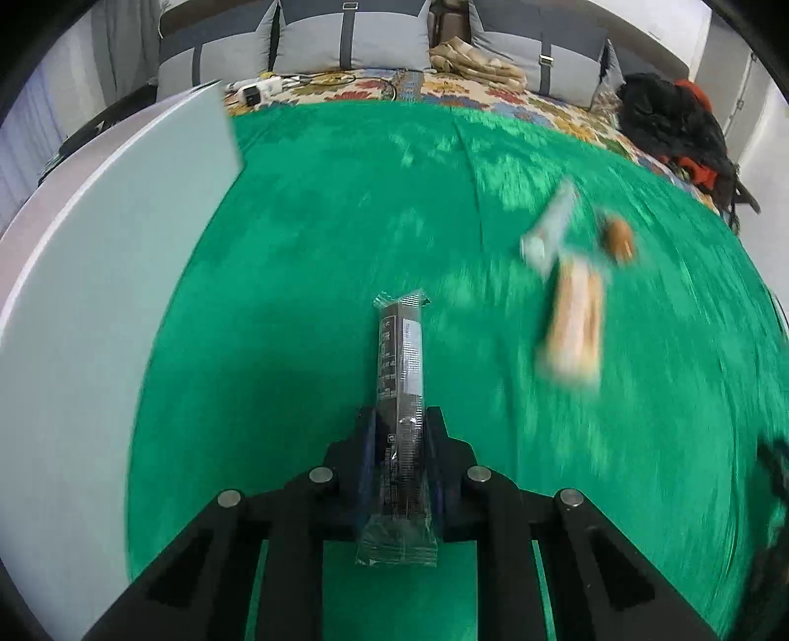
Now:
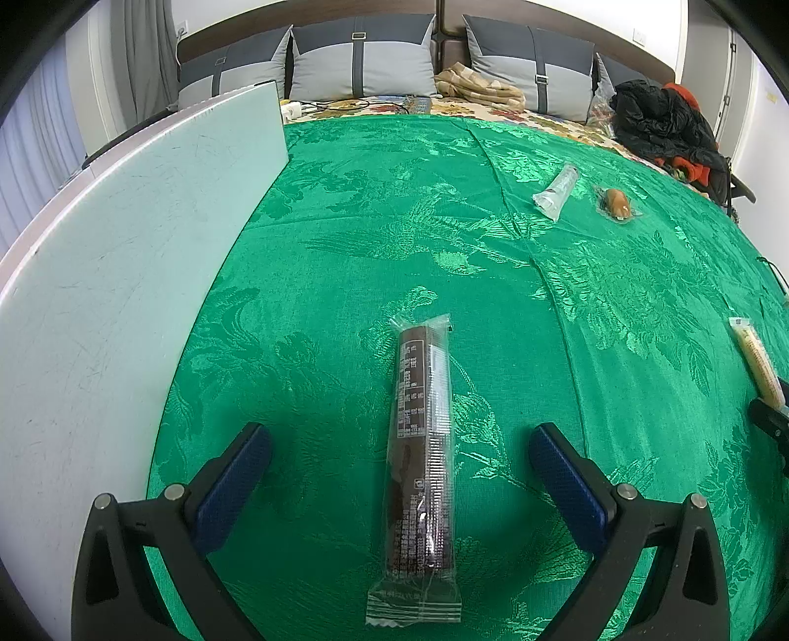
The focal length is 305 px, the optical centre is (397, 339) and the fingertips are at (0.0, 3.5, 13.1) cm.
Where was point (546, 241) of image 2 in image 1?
[524, 314]
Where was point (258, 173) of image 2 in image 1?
[204, 191]
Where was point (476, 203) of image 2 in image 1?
[446, 247]
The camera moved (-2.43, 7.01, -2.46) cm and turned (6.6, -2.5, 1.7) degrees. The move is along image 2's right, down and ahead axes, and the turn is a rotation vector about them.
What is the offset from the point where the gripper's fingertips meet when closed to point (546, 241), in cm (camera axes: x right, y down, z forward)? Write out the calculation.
Match in image 1: (524, 314)
Lens distortion: too large to triangulate
Estimated depth ≈ 19.3 cm
Right of the camera ≈ 10.7 cm
Down from the camera ≈ -7.1 cm
From the fingertips = (right, down, depth) - fingertips = (10.7, -7.1, 19.3) - (0.0, 3.5, 13.1) = (10.7, -10.6, 6.2) cm
Would the fingertips close on that exact spot? no
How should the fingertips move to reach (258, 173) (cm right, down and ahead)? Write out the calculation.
Match in image 1: (204, 191)
Lens distortion: too large to triangulate
Estimated depth ≈ 21.8 cm
Right of the camera ≈ -12.3 cm
Down from the camera ≈ -14.6 cm
From the fingertips = (right, down, depth) - fingertips = (-12.3, -14.6, 21.8) - (0.0, 3.5, 13.1) = (-12.3, -18.1, 8.7) cm
Would the fingertips close on that exact spot? no
